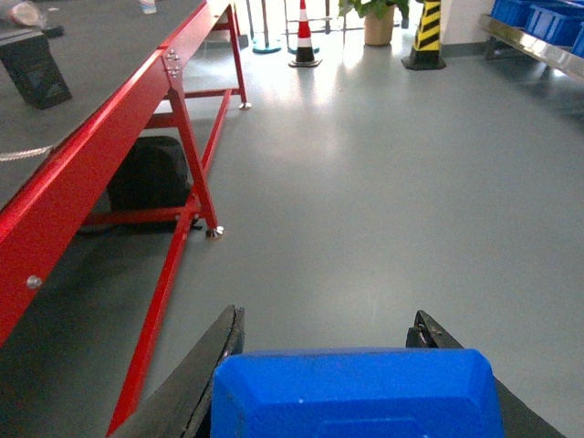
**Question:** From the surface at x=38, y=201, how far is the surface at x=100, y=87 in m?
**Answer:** From the surface at x=38, y=201 to the surface at x=100, y=87 it is 0.441 m.

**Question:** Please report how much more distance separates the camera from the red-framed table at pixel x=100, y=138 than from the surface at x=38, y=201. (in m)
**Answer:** Along the optical axis, the red-framed table at pixel x=100, y=138 is offset behind the surface at x=38, y=201 by 0.180 m.

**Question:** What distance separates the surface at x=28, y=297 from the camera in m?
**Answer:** In camera coordinates, the surface at x=28, y=297 has a depth of 0.503 m.

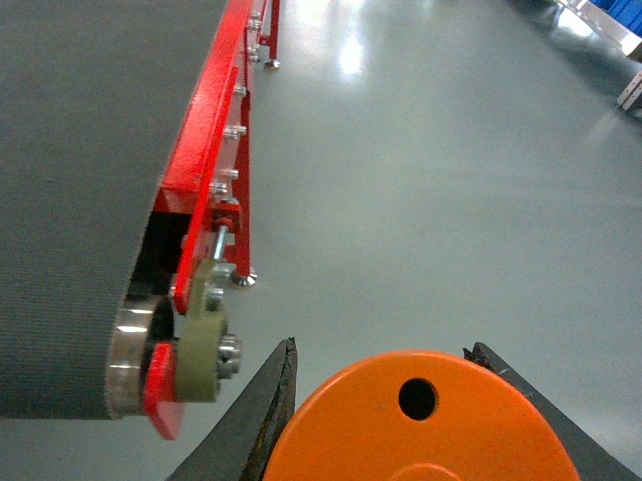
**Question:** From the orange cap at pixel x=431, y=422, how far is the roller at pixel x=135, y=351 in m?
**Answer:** From the orange cap at pixel x=431, y=422 to the roller at pixel x=135, y=351 it is 0.237 m.

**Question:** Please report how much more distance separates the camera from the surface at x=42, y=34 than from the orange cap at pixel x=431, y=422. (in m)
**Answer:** Along the optical axis, the surface at x=42, y=34 is offset behind the orange cap at pixel x=431, y=422 by 0.398 m.

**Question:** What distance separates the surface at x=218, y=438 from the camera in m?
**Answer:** In camera coordinates, the surface at x=218, y=438 has a depth of 0.067 m.

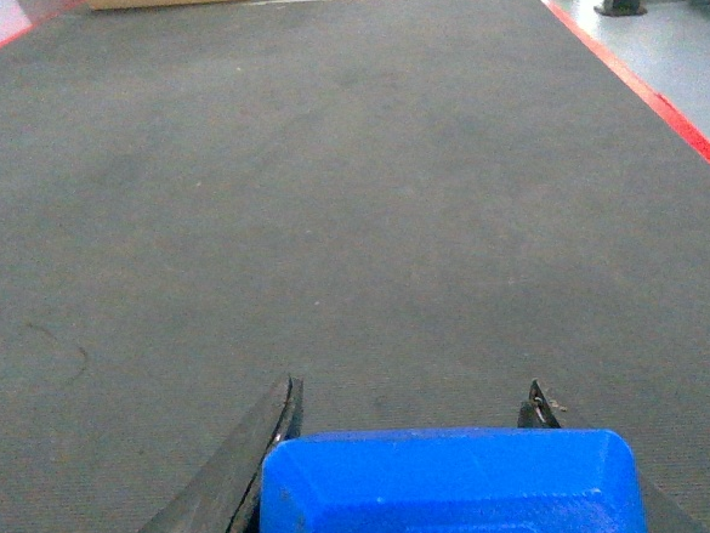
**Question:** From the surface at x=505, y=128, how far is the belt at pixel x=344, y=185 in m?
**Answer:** From the surface at x=505, y=128 to the belt at pixel x=344, y=185 it is 0.250 m.

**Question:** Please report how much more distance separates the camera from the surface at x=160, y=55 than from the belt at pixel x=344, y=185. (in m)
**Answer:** Along the optical axis, the surface at x=160, y=55 is offset behind the belt at pixel x=344, y=185 by 0.448 m.

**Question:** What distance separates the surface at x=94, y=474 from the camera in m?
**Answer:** In camera coordinates, the surface at x=94, y=474 has a depth of 0.330 m.

